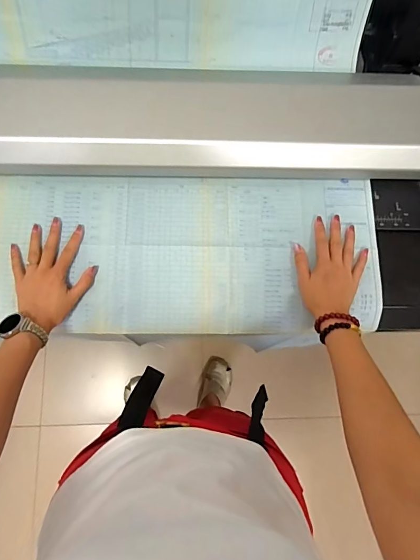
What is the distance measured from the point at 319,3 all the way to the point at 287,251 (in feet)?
1.46

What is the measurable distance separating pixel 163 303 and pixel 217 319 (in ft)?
0.30

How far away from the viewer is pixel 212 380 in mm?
1433

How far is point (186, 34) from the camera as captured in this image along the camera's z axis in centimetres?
63.6

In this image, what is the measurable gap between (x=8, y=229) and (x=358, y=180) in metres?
0.62

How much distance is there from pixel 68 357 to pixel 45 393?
155mm

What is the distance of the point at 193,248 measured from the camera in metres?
0.62

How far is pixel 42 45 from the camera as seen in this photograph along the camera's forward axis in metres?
0.63

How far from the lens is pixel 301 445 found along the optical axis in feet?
4.38

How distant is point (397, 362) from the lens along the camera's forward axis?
6.293 ft

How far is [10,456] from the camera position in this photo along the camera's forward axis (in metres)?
1.36

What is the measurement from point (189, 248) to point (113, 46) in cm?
40.6

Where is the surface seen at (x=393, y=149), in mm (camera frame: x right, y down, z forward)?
(309, -227, 627)

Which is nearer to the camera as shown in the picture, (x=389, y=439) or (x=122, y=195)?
(x=389, y=439)

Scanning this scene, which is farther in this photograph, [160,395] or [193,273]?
[160,395]

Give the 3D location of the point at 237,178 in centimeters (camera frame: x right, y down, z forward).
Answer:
(4.7, -18.5, 64.3)

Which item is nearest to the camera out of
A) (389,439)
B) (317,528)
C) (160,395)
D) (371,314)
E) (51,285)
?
(389,439)

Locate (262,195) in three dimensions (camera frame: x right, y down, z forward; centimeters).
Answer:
(9.1, -15.4, 64.4)

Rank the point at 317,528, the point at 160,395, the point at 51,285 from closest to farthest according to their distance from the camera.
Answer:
the point at 51,285
the point at 317,528
the point at 160,395

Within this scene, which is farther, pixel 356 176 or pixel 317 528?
pixel 317 528

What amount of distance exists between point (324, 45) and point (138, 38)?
1.146 ft

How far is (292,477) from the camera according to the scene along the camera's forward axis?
0.61 metres

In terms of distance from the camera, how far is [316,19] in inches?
25.27
